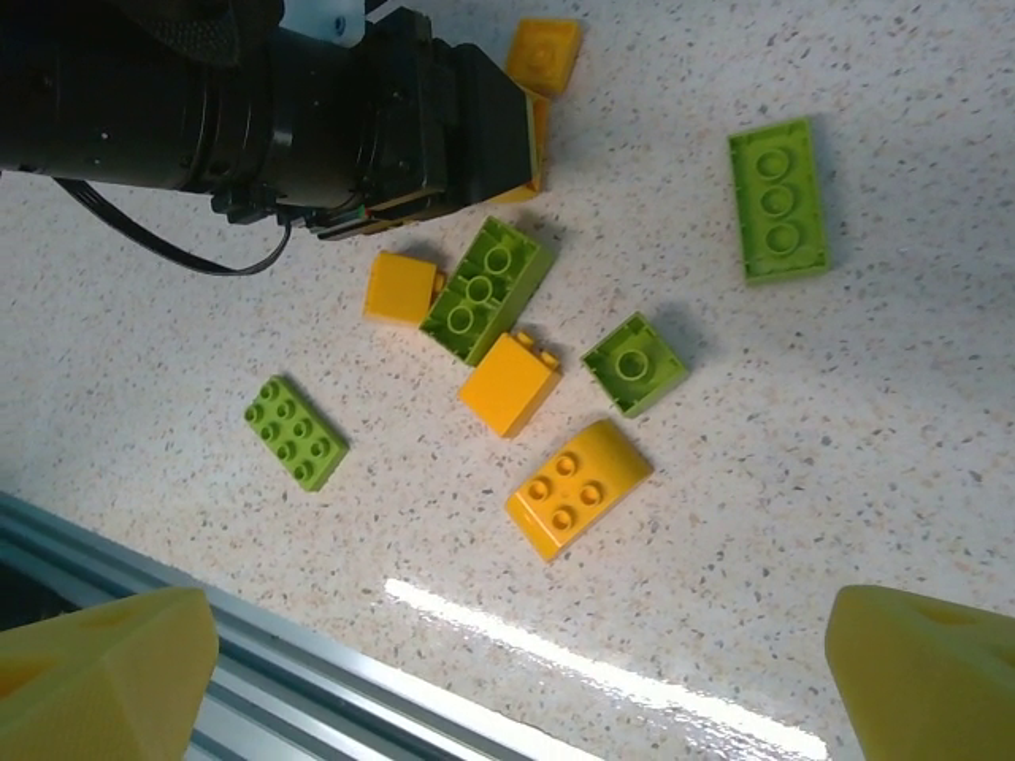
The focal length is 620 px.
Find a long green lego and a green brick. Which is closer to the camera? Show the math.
Long green lego: at (501, 270), depth ~ 29.3 cm
Green brick: at (291, 428), depth ~ 33.8 cm
Depths: 29.3 < 33.8
Answer: long green lego
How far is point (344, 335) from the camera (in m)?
0.341
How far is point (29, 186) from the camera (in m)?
0.475
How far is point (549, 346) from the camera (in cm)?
29.3
